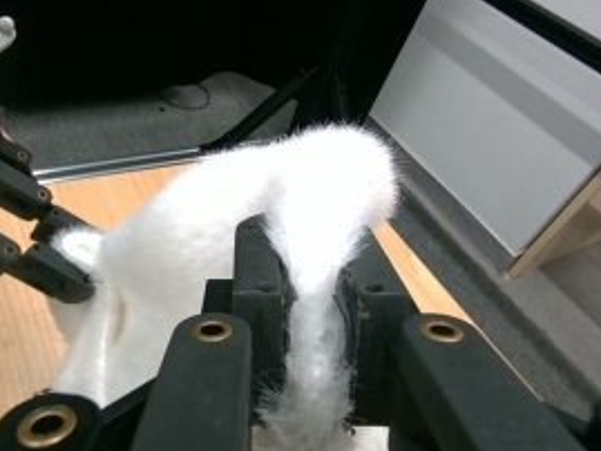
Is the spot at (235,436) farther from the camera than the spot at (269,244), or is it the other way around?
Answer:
The spot at (269,244).
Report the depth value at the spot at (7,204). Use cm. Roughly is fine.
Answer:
22 cm.
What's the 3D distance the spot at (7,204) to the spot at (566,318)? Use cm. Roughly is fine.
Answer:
155 cm.
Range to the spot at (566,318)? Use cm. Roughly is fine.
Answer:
145 cm.
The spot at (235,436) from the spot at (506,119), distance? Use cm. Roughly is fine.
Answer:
151 cm.
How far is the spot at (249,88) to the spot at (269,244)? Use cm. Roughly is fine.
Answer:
191 cm.
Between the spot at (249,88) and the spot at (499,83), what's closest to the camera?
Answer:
The spot at (499,83).
